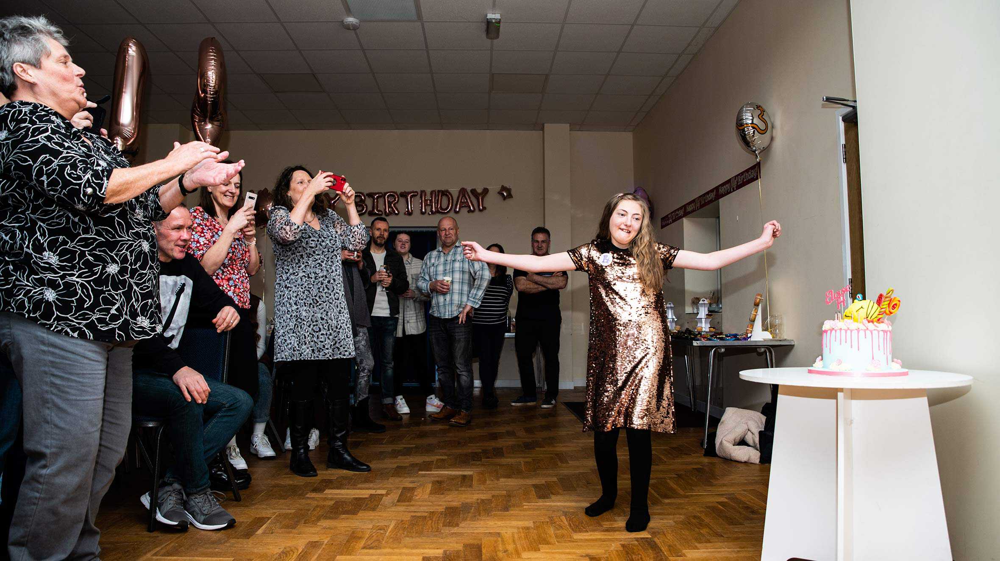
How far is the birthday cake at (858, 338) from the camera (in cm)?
185.5
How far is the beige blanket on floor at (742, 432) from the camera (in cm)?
354.7
